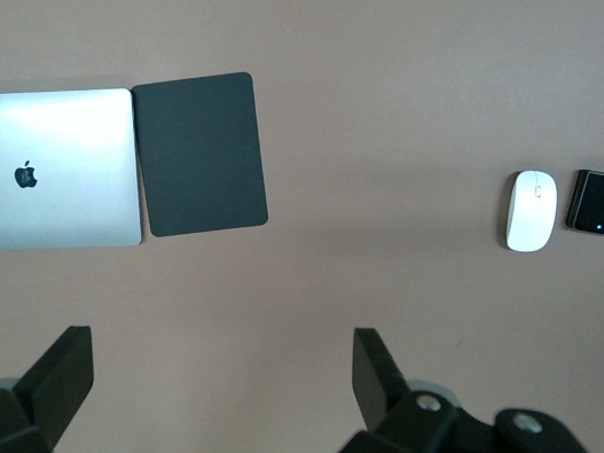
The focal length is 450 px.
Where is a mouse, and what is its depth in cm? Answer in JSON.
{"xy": [533, 209], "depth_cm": 59.2}
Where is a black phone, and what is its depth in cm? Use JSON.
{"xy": [591, 207], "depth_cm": 60.4}
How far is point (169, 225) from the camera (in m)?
0.615
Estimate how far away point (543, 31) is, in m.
0.586
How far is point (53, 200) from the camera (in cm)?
60.4
